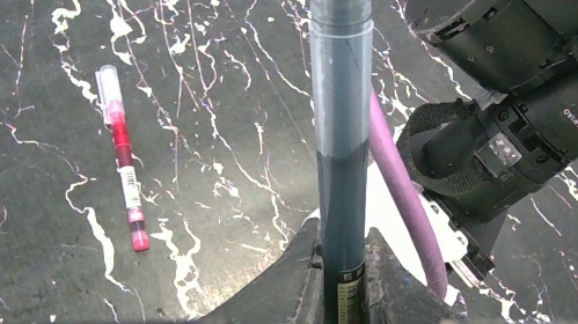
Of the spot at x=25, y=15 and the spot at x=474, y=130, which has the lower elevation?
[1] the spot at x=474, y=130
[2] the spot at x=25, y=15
2
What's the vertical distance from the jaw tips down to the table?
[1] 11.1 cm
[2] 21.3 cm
2
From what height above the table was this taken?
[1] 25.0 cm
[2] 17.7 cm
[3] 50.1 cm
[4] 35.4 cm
4
